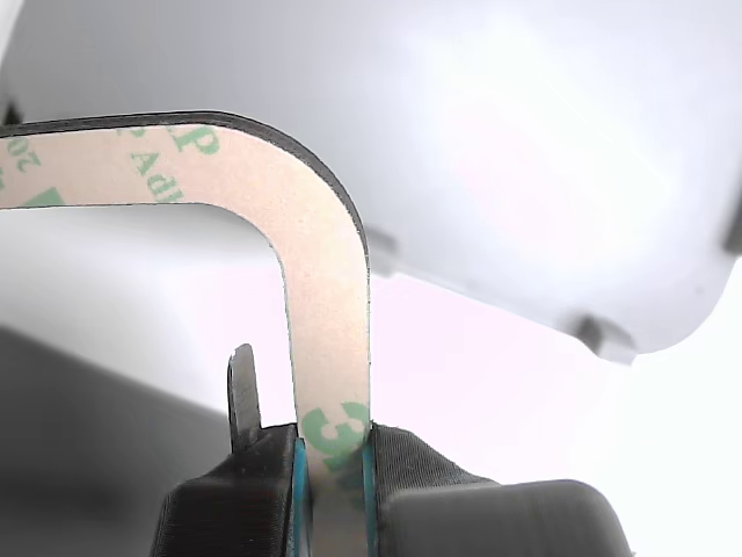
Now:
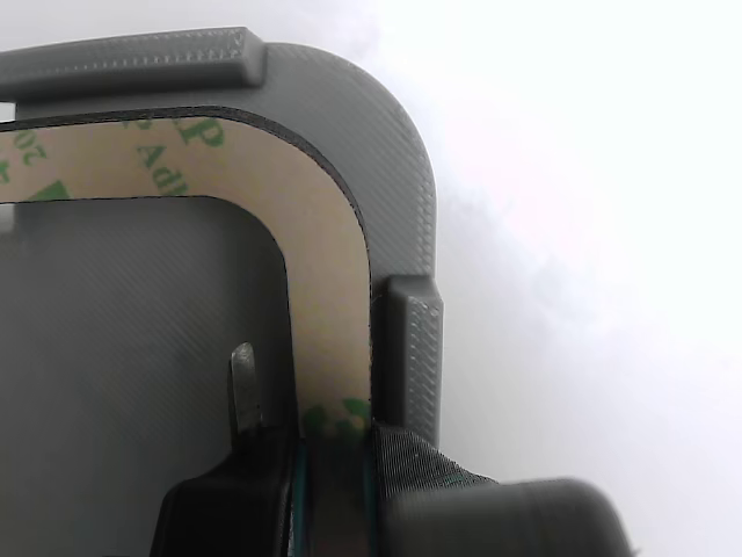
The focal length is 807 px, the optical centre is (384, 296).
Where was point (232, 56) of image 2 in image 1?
out of view
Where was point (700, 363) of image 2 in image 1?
out of view
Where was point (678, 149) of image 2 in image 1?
out of view
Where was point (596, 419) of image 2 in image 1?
out of view
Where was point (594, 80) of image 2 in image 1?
out of view
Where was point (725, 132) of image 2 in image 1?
out of view
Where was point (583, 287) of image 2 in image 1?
out of view
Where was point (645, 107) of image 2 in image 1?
out of view
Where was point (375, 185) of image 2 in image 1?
out of view
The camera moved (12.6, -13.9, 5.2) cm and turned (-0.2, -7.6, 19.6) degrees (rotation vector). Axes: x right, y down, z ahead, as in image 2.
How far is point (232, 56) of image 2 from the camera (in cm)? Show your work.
In image 1: out of view, so can't triangulate
Depth ≈ 12.4 cm
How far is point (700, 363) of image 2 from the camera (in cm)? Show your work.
In image 1: out of view, so can't triangulate
Depth ≈ 20.7 cm
